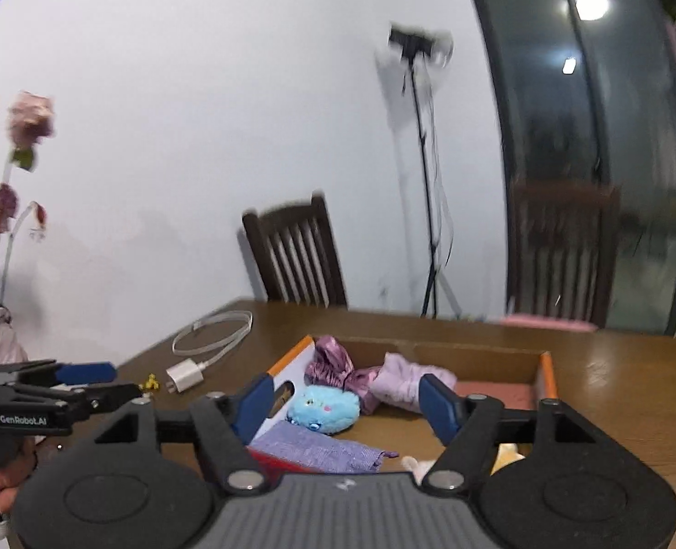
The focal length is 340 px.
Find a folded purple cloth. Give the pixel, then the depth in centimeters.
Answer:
(319, 448), 31.8 centimeters

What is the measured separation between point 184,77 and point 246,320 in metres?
0.670

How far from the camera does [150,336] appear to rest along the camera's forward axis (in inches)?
28.09

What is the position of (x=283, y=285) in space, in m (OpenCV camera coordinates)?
(-0.164, 0.032, 1.018)

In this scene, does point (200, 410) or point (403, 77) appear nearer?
point (200, 410)

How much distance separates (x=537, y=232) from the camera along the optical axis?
1.061 metres

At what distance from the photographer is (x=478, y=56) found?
1.453 meters

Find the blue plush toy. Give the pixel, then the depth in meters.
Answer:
(322, 408), 0.375 meters

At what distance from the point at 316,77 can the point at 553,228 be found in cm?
107.5

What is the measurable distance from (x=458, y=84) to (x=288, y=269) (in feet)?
4.584

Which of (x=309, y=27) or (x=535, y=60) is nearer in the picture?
(x=309, y=27)

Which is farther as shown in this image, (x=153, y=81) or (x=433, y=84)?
(x=433, y=84)

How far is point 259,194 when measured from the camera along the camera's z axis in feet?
3.332

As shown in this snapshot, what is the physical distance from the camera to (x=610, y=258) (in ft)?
2.812

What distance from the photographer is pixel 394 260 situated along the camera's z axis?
1893 mm

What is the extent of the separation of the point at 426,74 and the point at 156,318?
172.0cm

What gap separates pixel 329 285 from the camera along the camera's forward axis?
125.0 centimetres

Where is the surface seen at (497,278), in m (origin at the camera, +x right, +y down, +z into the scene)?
(0.912, 0.012, 1.808)

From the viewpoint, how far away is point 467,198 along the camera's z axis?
1746 millimetres
